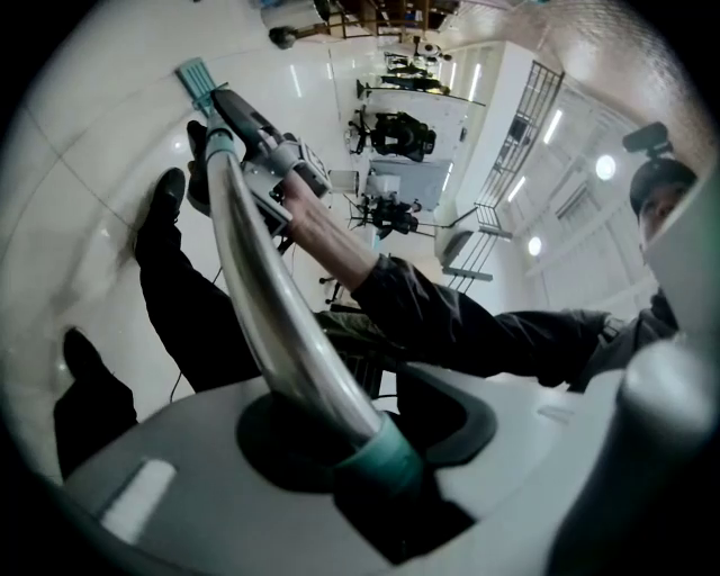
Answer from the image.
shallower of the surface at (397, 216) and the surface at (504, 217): the surface at (397, 216)
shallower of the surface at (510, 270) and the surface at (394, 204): the surface at (394, 204)
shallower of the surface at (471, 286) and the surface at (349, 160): the surface at (349, 160)
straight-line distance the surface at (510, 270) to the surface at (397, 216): 3.5m
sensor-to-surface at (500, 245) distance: 3.9m
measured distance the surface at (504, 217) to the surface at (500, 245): 1.2m
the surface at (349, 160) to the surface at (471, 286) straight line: 3.6m
